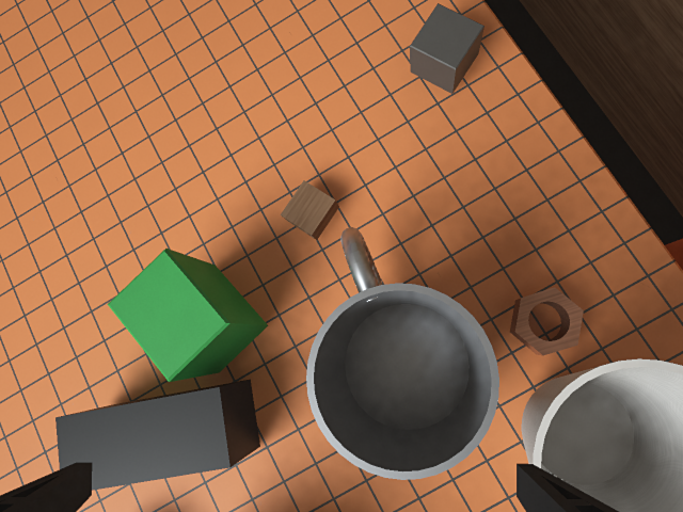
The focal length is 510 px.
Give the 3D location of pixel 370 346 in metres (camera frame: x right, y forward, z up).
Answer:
(0.017, 0.294, -0.052)

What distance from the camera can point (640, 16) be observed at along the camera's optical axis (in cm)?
71.7

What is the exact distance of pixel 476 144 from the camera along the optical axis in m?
0.307

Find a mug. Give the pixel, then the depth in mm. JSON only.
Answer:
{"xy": [400, 376], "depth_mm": 289}

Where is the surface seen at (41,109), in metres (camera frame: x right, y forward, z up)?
(-0.212, 0.358, 0.104)

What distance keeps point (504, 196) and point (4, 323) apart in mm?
331

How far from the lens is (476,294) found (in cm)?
29.4

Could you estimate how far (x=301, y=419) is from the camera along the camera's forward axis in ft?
0.977

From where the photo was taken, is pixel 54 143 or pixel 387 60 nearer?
pixel 387 60

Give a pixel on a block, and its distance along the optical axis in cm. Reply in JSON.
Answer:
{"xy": [187, 316], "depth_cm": 24.9}

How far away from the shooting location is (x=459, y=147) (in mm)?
309

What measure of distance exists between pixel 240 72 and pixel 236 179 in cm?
7.5

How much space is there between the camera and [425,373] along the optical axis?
0.943 ft

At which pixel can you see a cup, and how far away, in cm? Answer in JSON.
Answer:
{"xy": [613, 433], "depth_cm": 26.8}

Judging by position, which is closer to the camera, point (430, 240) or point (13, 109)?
point (430, 240)

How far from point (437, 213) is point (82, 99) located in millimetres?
257

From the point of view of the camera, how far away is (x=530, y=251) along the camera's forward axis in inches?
11.53

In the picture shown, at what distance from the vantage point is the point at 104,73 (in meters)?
0.355

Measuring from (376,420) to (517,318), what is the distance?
9.7cm

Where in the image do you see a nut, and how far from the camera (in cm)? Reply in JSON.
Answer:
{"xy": [565, 313], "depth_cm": 27.3}

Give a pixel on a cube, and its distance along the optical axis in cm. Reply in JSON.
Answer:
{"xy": [445, 48], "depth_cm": 28.8}
